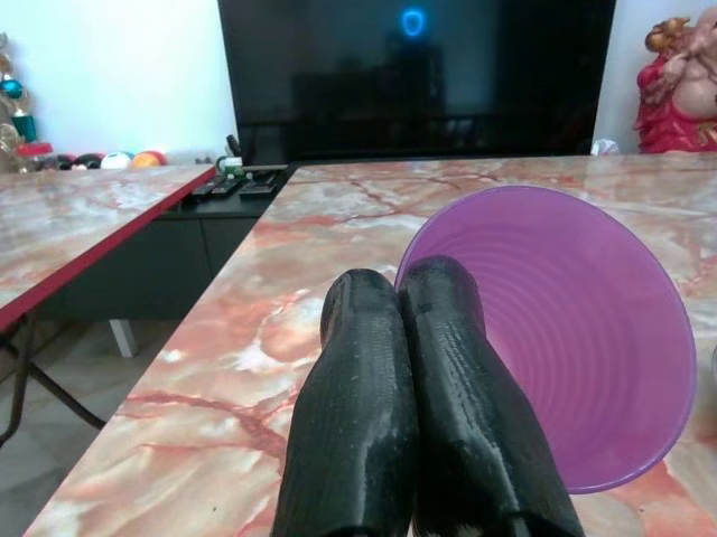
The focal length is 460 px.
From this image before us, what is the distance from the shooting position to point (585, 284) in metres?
0.137

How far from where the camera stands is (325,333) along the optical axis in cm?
9.4

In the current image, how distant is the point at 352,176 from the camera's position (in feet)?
2.789

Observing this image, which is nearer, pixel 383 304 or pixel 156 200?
pixel 383 304

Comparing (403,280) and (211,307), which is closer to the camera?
(403,280)

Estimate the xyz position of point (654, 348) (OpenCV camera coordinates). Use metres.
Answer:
(0.077, 0.021, 0.119)

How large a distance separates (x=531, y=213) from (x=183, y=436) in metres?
0.244

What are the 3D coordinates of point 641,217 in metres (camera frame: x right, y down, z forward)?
(0.356, -0.065, 0.573)

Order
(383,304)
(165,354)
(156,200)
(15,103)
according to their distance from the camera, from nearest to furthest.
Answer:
(383,304)
(165,354)
(156,200)
(15,103)

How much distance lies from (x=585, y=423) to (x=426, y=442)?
0.085 m

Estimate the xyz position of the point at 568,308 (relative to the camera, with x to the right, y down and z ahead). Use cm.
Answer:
(6.5, 1.2, 14.2)

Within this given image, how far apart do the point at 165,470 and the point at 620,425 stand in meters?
0.235

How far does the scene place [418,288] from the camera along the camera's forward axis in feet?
0.313

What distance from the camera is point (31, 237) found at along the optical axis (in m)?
0.627

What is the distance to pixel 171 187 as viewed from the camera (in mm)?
835

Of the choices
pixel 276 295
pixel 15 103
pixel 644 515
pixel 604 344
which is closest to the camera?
pixel 604 344

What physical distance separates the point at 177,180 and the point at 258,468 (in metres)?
0.746

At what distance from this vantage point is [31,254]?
567 mm

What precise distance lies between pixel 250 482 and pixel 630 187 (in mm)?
709

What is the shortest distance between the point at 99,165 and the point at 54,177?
574 mm

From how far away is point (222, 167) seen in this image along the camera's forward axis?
58.12 inches

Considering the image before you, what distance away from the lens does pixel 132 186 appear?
0.858m

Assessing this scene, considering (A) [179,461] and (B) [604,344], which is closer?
(B) [604,344]
